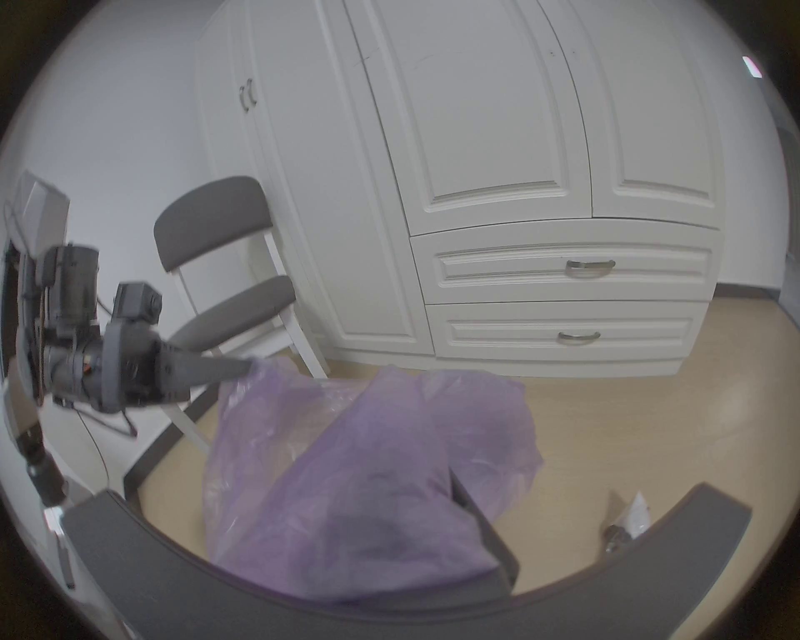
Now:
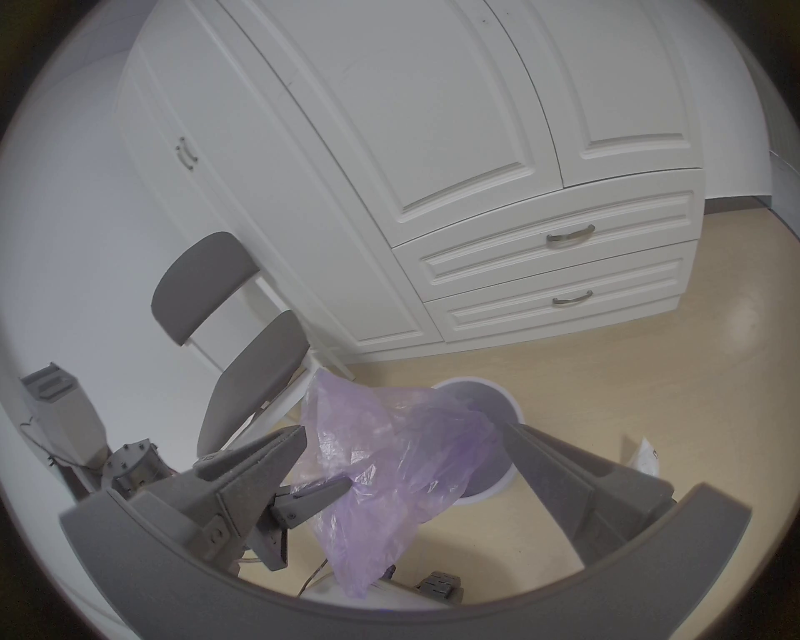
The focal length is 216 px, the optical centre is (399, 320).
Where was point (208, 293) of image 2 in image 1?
[213, 230]
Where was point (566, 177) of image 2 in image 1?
[595, 207]
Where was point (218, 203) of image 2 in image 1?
[257, 151]
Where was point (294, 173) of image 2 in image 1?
[340, 139]
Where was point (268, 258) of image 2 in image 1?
[285, 218]
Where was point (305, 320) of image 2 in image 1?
[299, 294]
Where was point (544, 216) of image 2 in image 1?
[569, 240]
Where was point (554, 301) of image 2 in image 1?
[559, 336]
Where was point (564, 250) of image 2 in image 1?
[581, 281]
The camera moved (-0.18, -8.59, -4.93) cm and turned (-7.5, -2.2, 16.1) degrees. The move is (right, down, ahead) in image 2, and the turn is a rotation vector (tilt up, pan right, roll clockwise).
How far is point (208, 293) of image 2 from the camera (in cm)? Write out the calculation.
Match in image 1: (213, 230)
Lens distortion: too large to triangulate
Depth ≈ 53.3 cm
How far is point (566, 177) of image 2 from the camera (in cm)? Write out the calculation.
Match in image 1: (595, 207)
Lens distortion: too large to triangulate
Depth ≈ 29.8 cm
